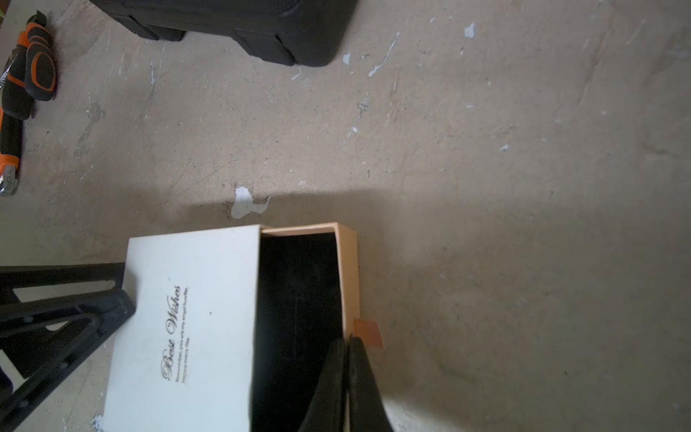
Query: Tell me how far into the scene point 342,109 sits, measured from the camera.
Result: 151 mm
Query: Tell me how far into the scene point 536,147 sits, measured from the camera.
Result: 113 mm
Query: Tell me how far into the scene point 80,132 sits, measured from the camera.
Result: 249 mm
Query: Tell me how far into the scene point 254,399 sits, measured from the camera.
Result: 105 mm
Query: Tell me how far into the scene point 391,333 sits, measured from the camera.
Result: 117 mm
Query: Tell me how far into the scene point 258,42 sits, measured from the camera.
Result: 148 mm
